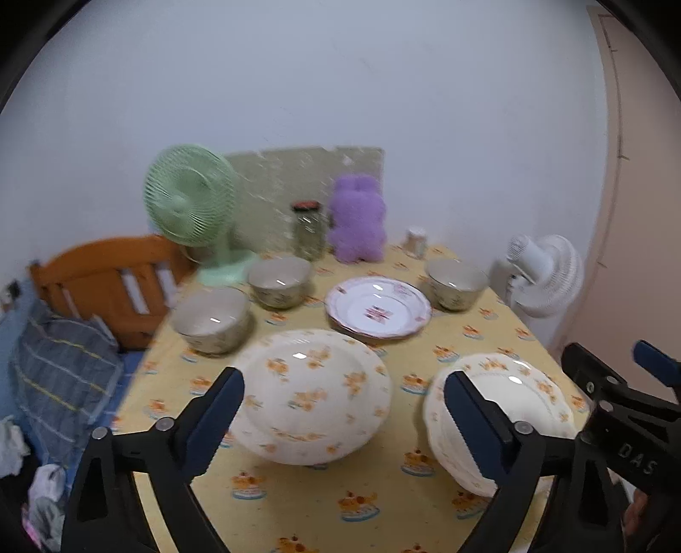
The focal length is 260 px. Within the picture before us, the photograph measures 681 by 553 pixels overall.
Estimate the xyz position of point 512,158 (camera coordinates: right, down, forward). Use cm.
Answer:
(53.7, -44.1, 61.7)

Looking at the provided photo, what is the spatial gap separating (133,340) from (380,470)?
3.322ft

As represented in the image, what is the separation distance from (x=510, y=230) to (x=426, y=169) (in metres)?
0.40

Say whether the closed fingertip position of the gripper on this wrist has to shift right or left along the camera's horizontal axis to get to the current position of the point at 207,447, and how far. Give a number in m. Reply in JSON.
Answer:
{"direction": "left", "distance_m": 0.046}

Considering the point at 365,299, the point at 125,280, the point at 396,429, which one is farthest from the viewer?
the point at 125,280

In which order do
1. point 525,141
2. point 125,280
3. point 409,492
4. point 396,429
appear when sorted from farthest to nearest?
point 125,280
point 525,141
point 396,429
point 409,492

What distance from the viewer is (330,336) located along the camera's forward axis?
1.201ft

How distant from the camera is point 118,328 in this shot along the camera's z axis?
727 millimetres

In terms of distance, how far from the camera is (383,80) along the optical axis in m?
0.48

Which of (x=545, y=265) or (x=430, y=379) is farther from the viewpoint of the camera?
(x=545, y=265)

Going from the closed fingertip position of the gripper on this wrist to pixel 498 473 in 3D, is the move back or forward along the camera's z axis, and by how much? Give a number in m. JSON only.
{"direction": "back", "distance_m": 0.073}

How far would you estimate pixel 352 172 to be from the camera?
2.029 ft

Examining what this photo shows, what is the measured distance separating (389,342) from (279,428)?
0.21 metres

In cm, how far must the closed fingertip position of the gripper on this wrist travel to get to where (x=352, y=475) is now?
17.8

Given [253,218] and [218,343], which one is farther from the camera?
[253,218]

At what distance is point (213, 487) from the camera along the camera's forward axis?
198 millimetres

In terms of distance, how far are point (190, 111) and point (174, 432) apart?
730mm

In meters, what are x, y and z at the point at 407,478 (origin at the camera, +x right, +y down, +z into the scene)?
(0.066, 0.188, 0.219)

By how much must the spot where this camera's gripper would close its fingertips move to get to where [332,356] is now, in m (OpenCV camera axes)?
(-0.015, 0.047, 0.220)

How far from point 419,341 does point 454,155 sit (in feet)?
1.80

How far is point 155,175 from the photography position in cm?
36.2

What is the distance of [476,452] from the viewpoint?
0.07 m

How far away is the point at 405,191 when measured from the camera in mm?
660

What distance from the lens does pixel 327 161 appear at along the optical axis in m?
0.59

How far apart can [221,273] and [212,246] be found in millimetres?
169

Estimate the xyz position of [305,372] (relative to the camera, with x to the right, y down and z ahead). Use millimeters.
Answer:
(-50, 101, 340)

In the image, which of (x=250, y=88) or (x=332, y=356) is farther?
(x=250, y=88)
